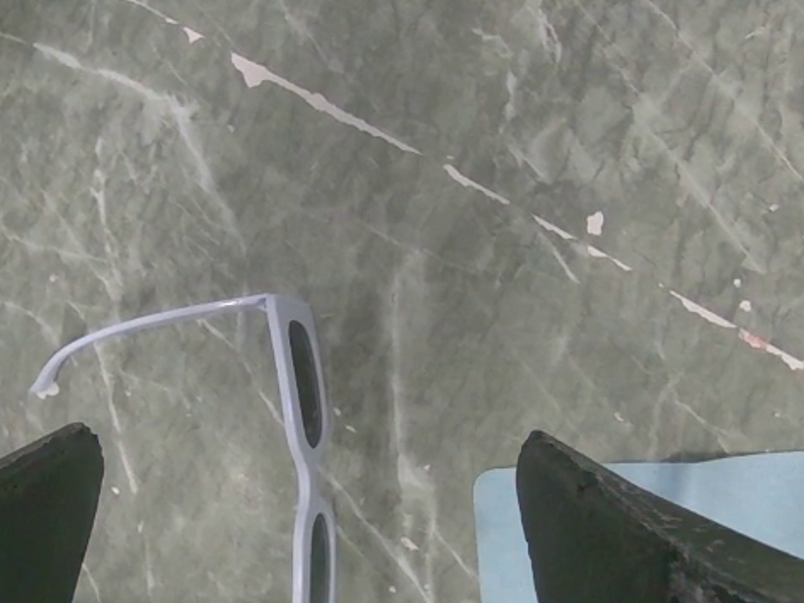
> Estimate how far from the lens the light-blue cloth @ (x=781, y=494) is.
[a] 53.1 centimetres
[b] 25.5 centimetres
b
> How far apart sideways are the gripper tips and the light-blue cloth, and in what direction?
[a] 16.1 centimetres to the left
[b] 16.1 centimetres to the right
b
